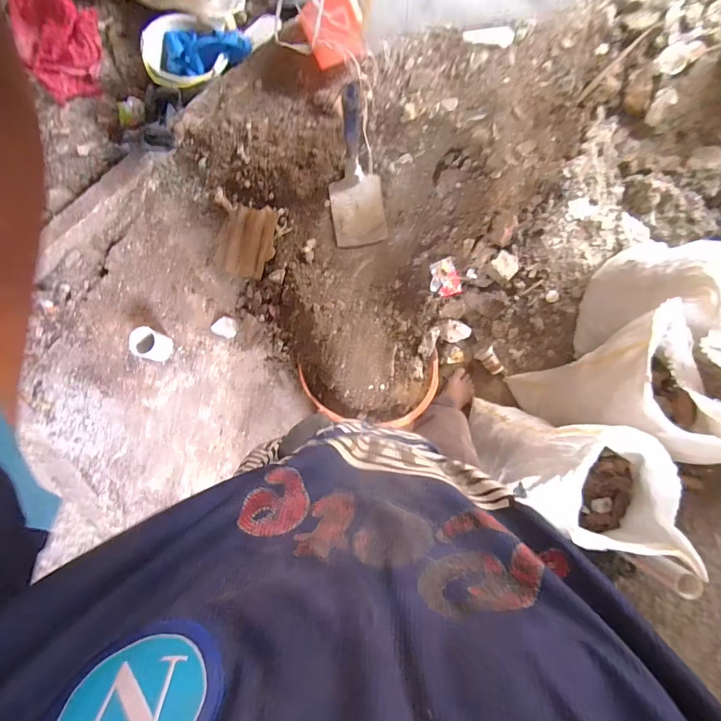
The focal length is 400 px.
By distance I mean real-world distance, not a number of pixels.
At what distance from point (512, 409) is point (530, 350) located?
0.22m

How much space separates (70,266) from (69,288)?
72 millimetres

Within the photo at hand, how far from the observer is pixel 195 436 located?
129.5 cm

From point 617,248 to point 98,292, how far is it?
1.64 meters

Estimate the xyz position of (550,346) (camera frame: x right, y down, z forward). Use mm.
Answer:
(586, -45, 1321)

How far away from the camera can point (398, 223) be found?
1.32 metres

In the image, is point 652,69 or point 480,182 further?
point 652,69

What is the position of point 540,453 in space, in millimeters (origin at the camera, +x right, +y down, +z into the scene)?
(385, 203, 909)

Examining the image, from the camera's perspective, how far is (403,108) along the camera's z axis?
123.2 cm

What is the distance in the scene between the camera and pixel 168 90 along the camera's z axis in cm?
115.5

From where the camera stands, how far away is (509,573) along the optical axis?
0.798 feet

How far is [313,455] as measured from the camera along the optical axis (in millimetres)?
314

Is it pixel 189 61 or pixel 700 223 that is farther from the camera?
pixel 700 223

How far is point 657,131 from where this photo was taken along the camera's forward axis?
1407mm

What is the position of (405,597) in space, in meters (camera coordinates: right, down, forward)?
(0.023, 0.129, 0.217)

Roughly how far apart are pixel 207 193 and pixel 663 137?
1.49 meters

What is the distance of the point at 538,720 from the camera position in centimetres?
15.6

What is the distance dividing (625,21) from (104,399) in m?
2.01

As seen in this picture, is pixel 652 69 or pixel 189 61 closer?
pixel 189 61

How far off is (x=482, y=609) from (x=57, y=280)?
1.54 meters

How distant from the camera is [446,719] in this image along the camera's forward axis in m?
0.15
